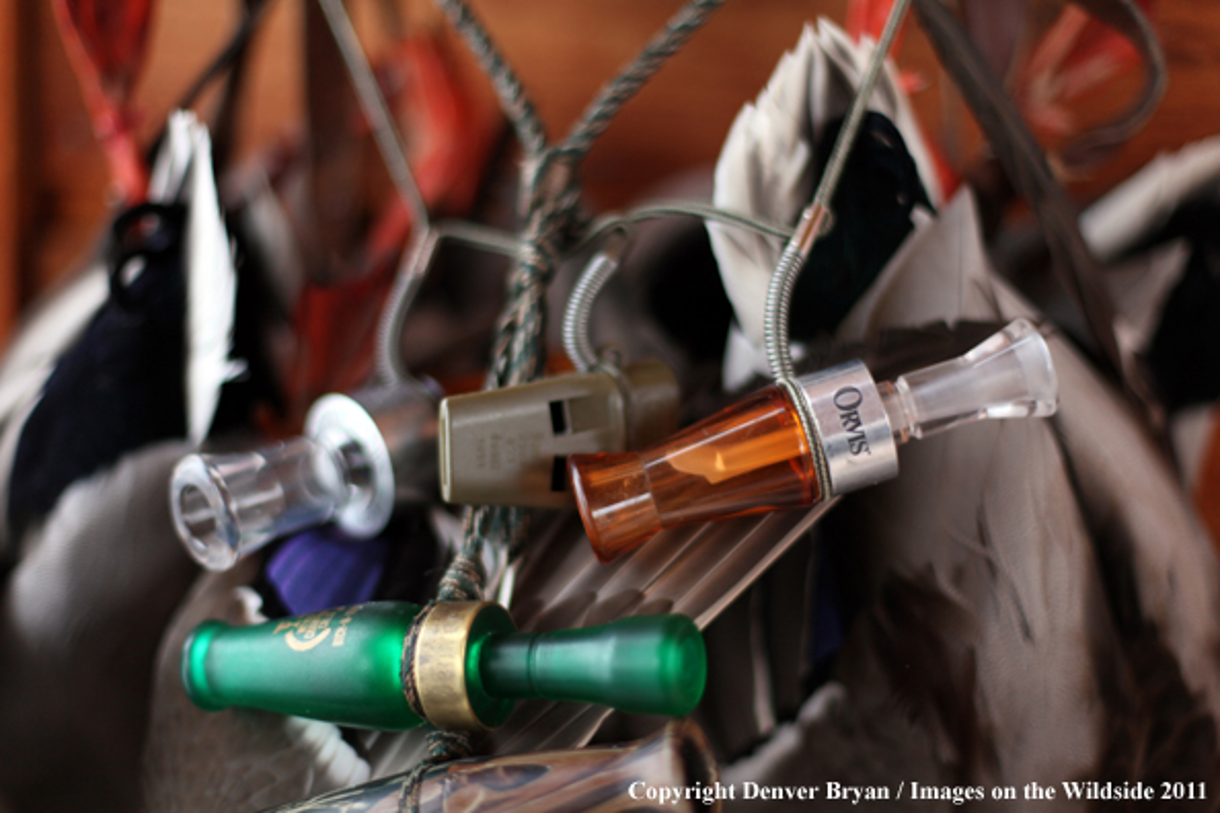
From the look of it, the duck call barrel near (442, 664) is 0.218m from the camera.
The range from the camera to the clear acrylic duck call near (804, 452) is 0.235m.
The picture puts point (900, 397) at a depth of 0.238m.
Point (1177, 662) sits 0.265m from the camera.
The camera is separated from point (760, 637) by 0.264m.
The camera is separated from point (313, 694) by 0.239m.
